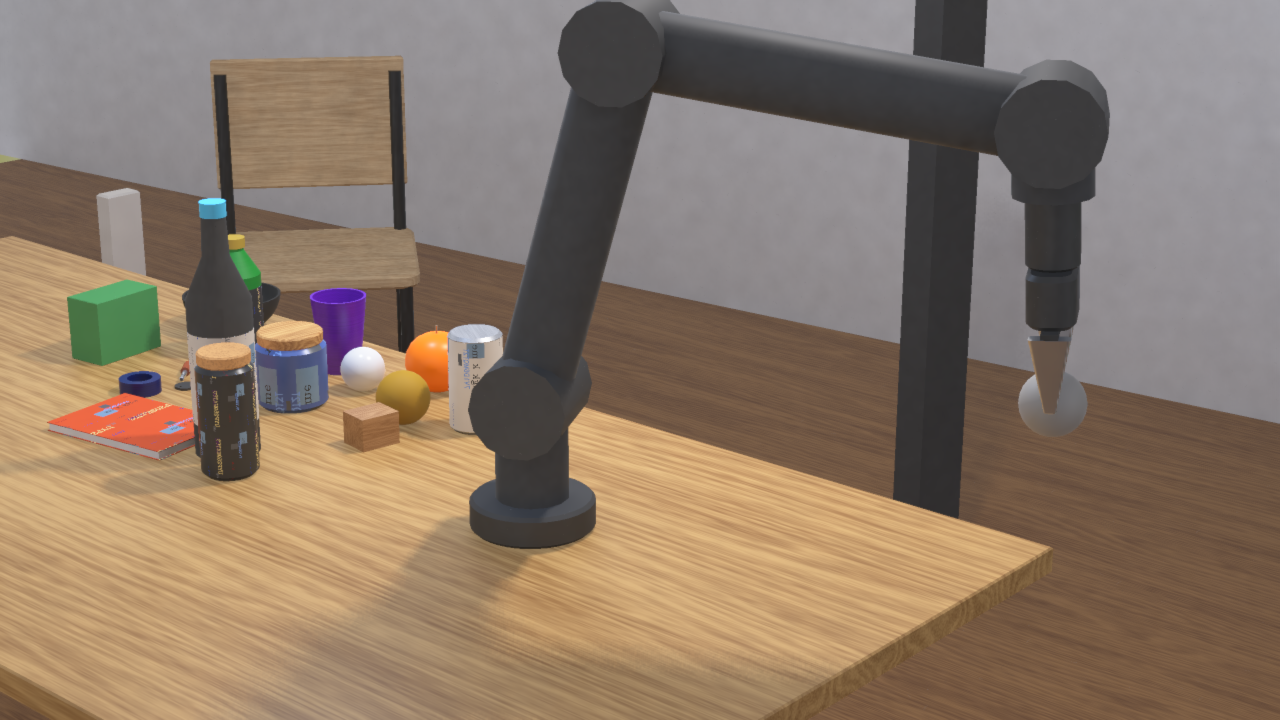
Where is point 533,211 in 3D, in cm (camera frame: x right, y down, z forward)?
(-31.4, -43.7, 592.2)

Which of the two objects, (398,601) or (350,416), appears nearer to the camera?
(398,601)

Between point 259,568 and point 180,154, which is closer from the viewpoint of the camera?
point 259,568

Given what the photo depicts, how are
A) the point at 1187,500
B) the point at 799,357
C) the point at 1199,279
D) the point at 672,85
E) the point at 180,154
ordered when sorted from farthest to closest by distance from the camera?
the point at 180,154 > the point at 799,357 > the point at 1199,279 > the point at 1187,500 > the point at 672,85

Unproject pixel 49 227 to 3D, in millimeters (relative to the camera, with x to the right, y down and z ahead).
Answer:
(-1881, -422, 6404)

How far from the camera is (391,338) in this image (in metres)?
5.300

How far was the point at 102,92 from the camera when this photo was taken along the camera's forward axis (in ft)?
22.909

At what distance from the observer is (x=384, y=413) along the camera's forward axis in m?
2.377

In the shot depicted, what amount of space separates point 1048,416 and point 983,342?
10.492 ft

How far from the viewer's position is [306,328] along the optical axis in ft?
8.223

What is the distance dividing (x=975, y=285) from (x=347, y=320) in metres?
2.773

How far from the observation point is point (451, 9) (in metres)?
5.918

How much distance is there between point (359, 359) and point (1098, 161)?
106.1 cm

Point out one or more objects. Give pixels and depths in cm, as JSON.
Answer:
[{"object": "box", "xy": [114, 322], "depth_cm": 267.2}, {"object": "can", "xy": [469, 367], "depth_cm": 239.2}]

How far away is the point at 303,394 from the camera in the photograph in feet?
8.151

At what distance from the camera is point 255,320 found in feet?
8.804

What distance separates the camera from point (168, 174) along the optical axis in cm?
687.9

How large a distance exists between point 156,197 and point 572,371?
499.8 centimetres
